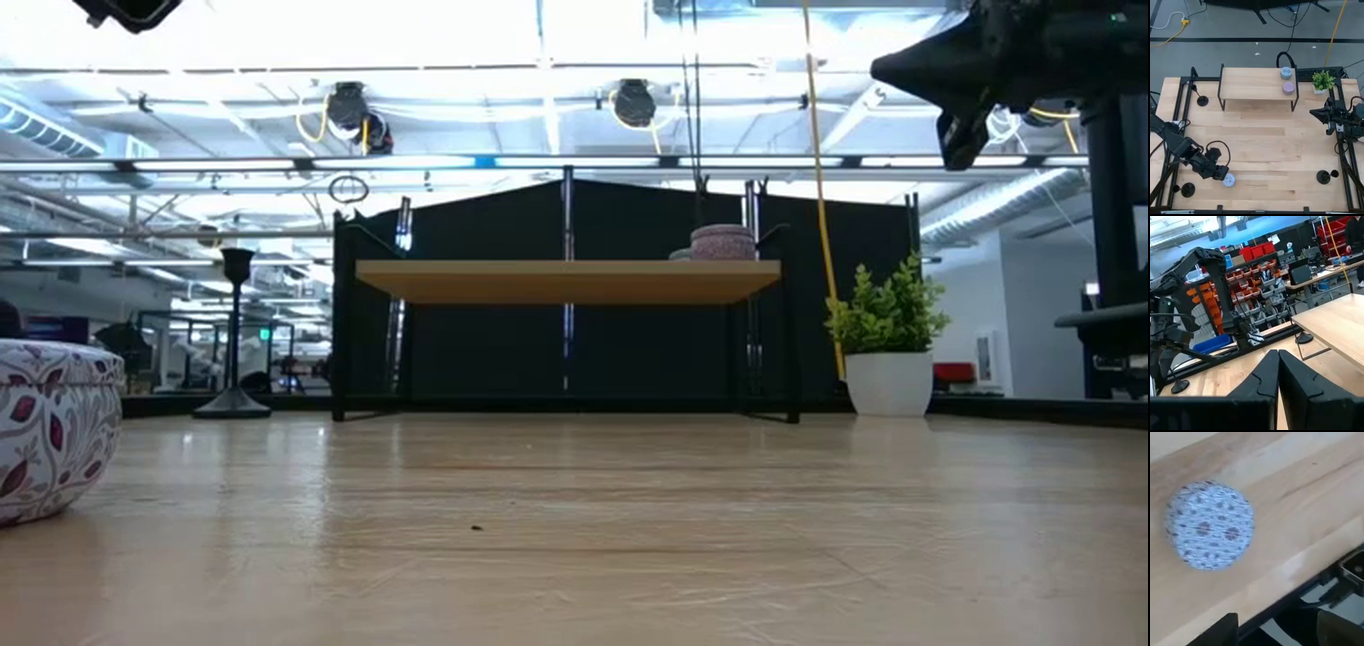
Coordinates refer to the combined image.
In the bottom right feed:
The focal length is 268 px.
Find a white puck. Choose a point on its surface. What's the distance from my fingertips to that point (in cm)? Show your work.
Where the fingertips would meet: at (1276, 621), depth: about 11.0 cm
White puck: at (1209, 525), depth: about 17.6 cm
Ahead = object depth - fingertip depth = 17.6 - 11.0 = 6.6 cm
Right of the fingertips: about -3.8 cm
Down from the fingertips: about -5.1 cm
Total distance = sqrt(ahead^2 + right^2 + down^2) = sqrt(6.6^2 + (-3.8)^2 + (-5.1)^2) = 9.2 cm
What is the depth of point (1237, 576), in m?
0.268
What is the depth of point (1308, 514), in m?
0.280
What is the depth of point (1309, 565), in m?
0.316
